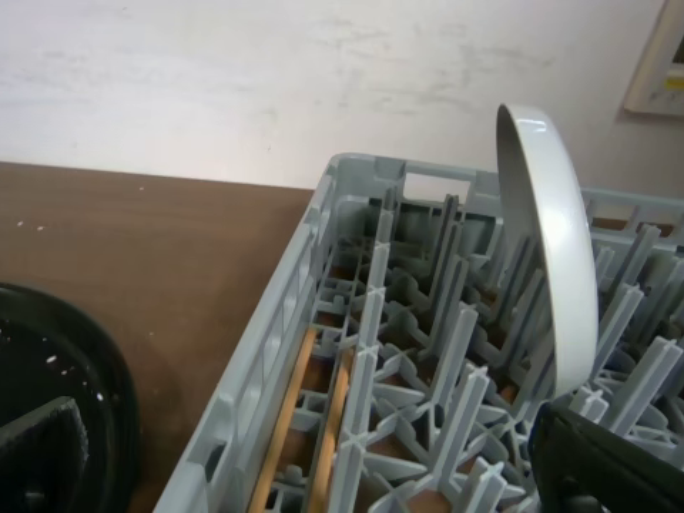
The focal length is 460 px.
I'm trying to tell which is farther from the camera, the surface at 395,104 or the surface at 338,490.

the surface at 395,104

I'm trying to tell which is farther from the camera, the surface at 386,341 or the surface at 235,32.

the surface at 235,32

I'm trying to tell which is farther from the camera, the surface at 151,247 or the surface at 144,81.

the surface at 144,81

